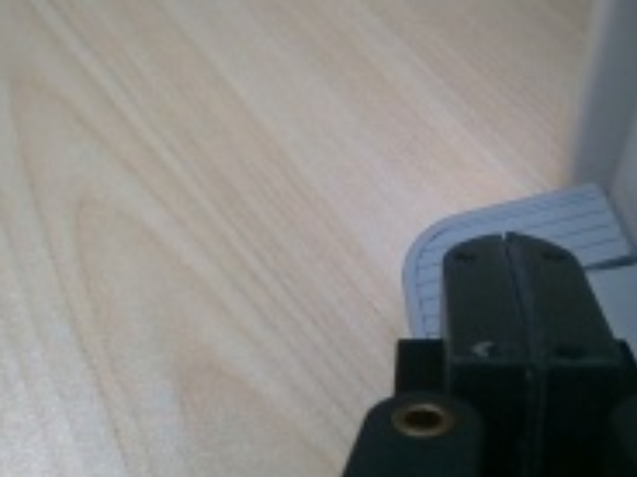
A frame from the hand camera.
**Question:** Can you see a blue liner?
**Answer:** No

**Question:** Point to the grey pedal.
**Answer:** <555, 219>

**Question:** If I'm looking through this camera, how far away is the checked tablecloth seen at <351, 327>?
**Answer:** There isn't a checked tablecloth in this view.

